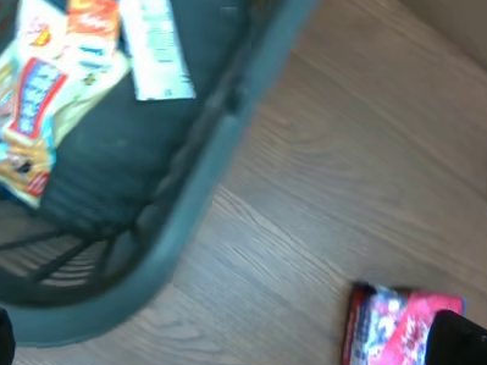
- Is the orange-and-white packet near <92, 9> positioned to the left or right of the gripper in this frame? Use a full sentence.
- Compared with the jaws, the orange-and-white packet near <92, 9> is off to the left.
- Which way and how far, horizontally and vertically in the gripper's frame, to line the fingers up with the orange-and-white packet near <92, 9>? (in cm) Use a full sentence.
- Aligning the claw with the orange-and-white packet near <92, 9> in the gripper frame takes 12.8cm left and 6.2cm up.
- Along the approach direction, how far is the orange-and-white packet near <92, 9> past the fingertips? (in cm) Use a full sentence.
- The remaining forward travel before the fingers are even with the orange-and-white packet near <92, 9> is 38.2cm.
